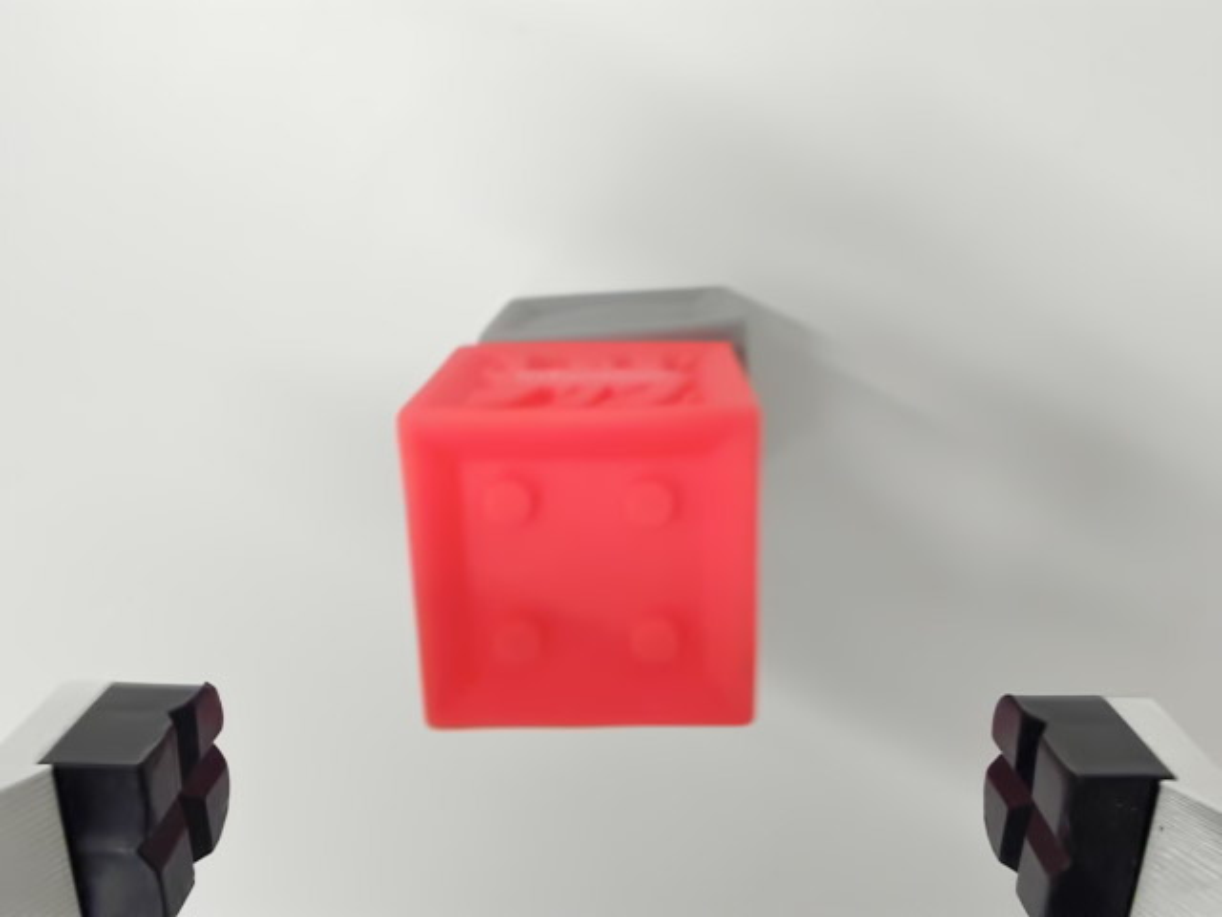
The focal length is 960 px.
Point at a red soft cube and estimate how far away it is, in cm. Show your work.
Pixel: (579, 472)
Edge pixels: (411, 533), (755, 533)
Apparent size = 755 - 411 = 344 px
Physical size ≈ 5.1 cm
Depth = focal length · physical size / apparent size = 960 · 5.1 / 344 = 14.2 cm
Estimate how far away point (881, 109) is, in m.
0.227
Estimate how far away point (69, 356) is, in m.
0.245
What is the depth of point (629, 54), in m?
0.224
